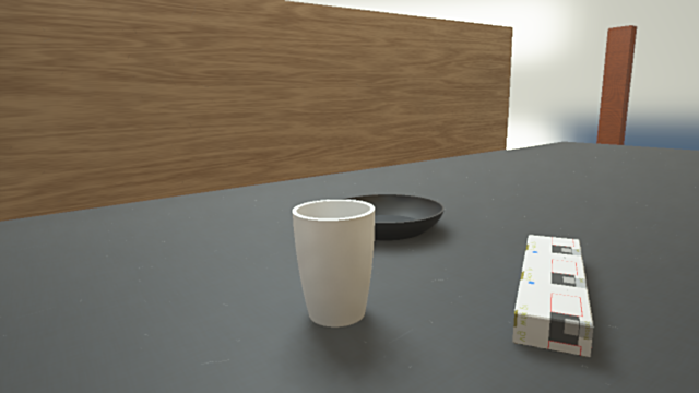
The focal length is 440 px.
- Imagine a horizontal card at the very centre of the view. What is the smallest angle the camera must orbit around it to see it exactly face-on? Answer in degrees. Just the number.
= 77
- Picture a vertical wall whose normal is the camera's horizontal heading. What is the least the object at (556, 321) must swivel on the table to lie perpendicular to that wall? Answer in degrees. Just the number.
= 25
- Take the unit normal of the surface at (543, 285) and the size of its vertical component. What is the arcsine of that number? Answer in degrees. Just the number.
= 90
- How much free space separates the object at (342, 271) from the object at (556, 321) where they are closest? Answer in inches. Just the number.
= 3.3
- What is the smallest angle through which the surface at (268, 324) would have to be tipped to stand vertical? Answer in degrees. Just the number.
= 90
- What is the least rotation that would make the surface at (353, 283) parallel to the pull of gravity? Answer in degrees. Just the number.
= 7
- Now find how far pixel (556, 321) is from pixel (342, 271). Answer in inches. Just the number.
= 4.6
